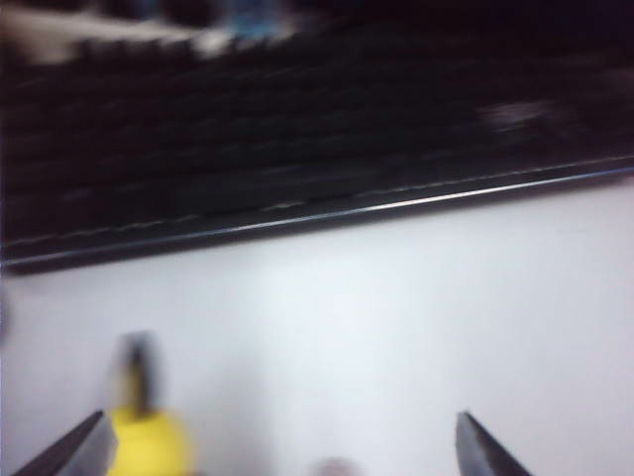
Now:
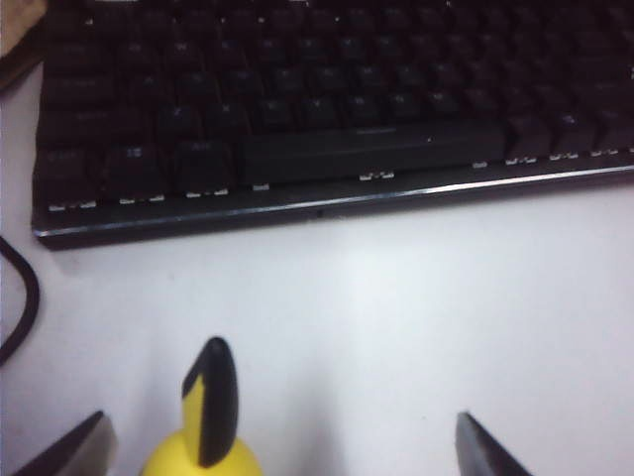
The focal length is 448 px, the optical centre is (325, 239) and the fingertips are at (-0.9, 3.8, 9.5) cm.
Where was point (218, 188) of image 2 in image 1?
[145, 221]
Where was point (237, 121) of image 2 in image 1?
[159, 166]
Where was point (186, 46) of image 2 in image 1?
[115, 104]
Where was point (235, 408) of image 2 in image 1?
[161, 381]
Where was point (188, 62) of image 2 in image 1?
[117, 118]
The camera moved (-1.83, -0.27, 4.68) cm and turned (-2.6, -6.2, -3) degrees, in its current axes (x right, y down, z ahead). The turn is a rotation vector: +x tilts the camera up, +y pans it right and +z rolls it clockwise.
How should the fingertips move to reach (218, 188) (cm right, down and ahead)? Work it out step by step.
In image 1: (145, 221)
Lens distortion: small, but there's too little parallax to triangulate reliably
Depth by eye ≈ 17.0 cm
Right of the camera = (x - centre x) · depth / focal length = (218 - 325) · 17.0 / 448 = -4.1 cm
Down from the camera = (y - centre y) · depth / focal length = (188 - 239) · 17.0 / 448 = -1.9 cm
From the fingertips = (right, down, depth) - fingertips = (-4.1, -1.9, 17.0) - (-0.9, 3.8, 9.5) = (-3.2, -5.7, 7.5) cm
Would the fingertips close on that exact spot? no
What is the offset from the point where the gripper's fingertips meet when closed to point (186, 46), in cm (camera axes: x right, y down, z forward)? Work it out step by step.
In image 1: (115, 104)
Lens distortion: small
Without the rotation = (115, 104) rotated by (2.6, 6.2, 3) degrees = (176, 78)
Parallax in y = 78 - 46 = 32 px
Pixels from centre = 78 - 239 = -161 px
Depth = (focal length · move down - pixels from centre · move ahead) / parallax = (448 · (-0.27) - (-161) · 4.68) / 32 = (-120.96 - (-753.48)) / 32 = 632.52 / 32 = 19.8 cm
Right of the camera = (x - centre x) · depth / focal length = (186 - 325) · 19.8 / 448 = -6.1 cm
Down from the camera = (y - centre y) · depth / focal length = (46 - 239) · 19.8 / 448 = -8.5 cm
From the fingertips = (right, down, depth) - fingertips = (-6.1, -8.5, 19.8) - (-0.9, 3.8, 9.5) = (-5.2, -12.3, 10.3) cm
Would the fingertips close on that exact spot? no
